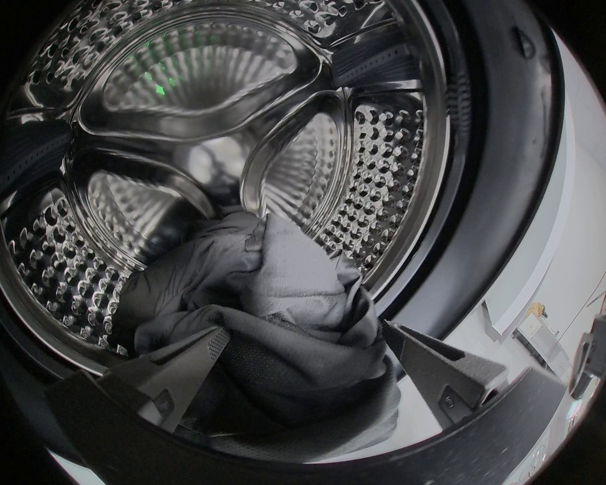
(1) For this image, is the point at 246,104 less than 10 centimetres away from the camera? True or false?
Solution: False.
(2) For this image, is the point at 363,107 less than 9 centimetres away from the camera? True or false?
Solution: False.
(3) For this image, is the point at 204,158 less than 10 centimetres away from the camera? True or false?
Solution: False.
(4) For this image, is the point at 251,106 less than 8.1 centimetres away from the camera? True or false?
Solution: False.
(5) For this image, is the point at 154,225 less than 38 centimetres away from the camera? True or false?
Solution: True.
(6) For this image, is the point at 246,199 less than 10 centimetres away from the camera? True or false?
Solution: False.
